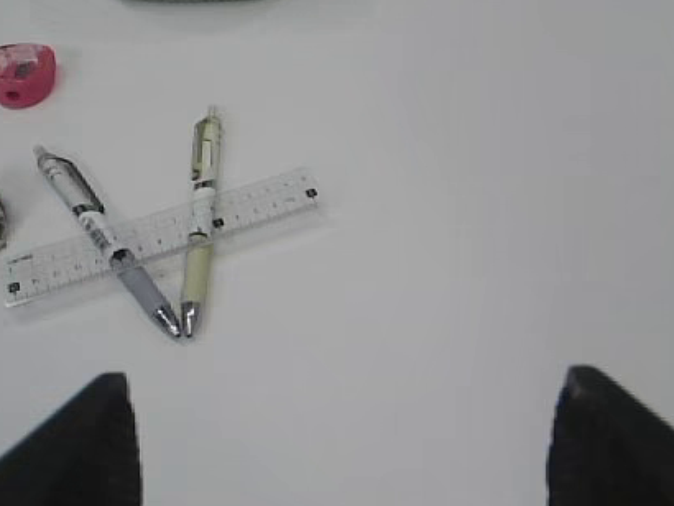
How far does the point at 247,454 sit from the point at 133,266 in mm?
109

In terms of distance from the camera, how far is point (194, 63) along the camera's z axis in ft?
1.614

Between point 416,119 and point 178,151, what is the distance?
0.136m

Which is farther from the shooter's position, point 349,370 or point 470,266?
point 470,266

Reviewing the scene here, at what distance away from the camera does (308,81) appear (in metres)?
0.481

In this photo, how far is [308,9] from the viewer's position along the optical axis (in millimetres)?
520

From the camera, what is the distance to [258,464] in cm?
34.5

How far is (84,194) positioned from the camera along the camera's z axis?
0.422 meters

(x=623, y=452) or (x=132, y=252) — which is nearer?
(x=623, y=452)

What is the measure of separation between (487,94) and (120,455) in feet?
1.310

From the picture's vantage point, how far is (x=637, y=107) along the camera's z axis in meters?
0.461

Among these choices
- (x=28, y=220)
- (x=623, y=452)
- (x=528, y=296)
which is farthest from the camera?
(x=28, y=220)

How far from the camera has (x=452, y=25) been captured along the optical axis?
20.02 inches

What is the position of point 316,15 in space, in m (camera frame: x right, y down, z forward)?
(-0.013, -0.154, 0.517)

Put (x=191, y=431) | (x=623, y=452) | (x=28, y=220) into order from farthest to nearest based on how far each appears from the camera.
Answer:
(x=28, y=220)
(x=191, y=431)
(x=623, y=452)

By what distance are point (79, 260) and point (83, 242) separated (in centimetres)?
1.1

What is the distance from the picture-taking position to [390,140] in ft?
1.477

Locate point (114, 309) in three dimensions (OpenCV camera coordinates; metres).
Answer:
(-0.107, 0.027, 0.391)

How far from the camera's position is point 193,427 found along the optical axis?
0.355 metres

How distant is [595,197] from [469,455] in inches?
6.31

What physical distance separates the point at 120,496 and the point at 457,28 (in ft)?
1.462

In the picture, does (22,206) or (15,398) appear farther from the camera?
(22,206)

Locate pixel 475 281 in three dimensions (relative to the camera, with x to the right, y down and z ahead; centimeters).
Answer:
(6.8, 1.4, 39.4)
